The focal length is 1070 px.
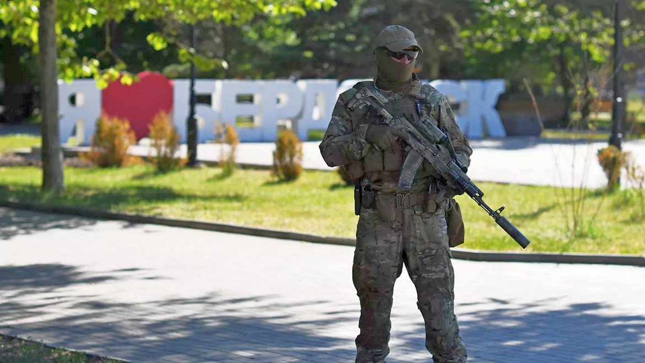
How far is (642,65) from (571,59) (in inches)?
127

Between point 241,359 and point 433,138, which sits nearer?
point 433,138

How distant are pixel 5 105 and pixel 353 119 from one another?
43.6 meters

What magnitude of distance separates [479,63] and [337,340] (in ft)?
127

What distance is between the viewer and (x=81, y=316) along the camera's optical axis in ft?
28.5

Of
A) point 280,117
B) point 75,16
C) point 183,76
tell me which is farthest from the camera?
point 183,76

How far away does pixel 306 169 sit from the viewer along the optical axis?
2273 cm

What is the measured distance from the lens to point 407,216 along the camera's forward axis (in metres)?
5.89

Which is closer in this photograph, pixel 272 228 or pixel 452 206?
pixel 452 206

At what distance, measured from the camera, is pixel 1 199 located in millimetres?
16969

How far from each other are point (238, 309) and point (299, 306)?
0.55 meters

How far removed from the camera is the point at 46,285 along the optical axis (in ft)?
33.3

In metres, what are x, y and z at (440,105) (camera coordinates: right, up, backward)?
(0.66, 0.43, -5.94)

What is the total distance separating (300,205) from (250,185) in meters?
3.70

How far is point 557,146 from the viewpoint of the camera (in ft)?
101

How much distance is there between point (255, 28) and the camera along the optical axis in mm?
49406

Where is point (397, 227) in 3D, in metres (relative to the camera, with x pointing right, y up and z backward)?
(0.42, -0.25, -5.91)

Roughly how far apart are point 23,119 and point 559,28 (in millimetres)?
24260

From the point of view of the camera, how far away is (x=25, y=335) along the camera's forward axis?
25.7 ft

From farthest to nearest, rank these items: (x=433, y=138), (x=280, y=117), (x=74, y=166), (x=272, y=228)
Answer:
(x=280, y=117), (x=74, y=166), (x=272, y=228), (x=433, y=138)

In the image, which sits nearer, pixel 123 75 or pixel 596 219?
pixel 596 219

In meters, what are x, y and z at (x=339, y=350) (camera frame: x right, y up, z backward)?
(0.12, -1.19, -7.49)

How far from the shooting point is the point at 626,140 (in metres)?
33.6
